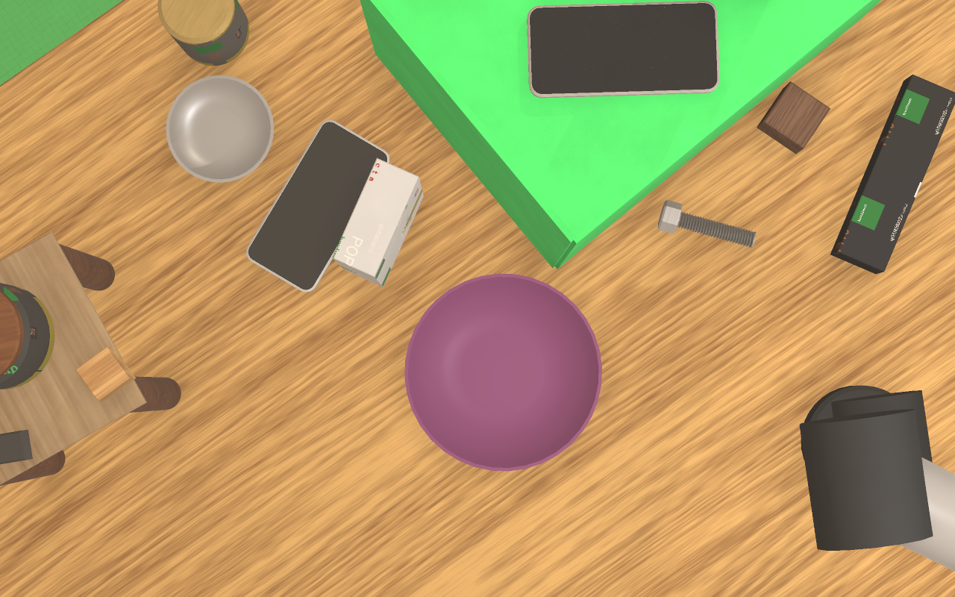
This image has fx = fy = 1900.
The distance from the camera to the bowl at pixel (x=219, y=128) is one hundred seventy-five centimetres.
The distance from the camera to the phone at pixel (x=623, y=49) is one hundred forty-three centimetres.
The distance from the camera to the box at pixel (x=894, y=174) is one hundred seventy-two centimetres.
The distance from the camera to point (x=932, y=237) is one hundred seventy-five centimetres.
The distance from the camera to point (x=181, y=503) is one hundred seventy-four centimetres.
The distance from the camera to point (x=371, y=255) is one hundred fifty-eight centimetres.
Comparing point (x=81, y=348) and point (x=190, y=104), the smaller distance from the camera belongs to point (x=81, y=348).
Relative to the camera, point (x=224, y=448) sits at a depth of one hundred seventy-four centimetres.
